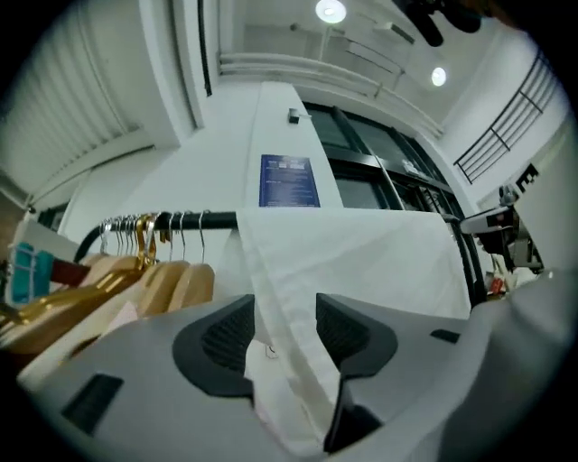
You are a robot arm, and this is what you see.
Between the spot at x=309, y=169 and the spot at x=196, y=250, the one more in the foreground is the spot at x=196, y=250.
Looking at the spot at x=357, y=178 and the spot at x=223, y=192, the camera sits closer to the spot at x=223, y=192.
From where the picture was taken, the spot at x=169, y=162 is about 69 cm away.
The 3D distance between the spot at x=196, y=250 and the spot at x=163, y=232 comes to 41 cm.
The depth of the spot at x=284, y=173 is 73 cm.
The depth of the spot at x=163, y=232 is 16 cm.
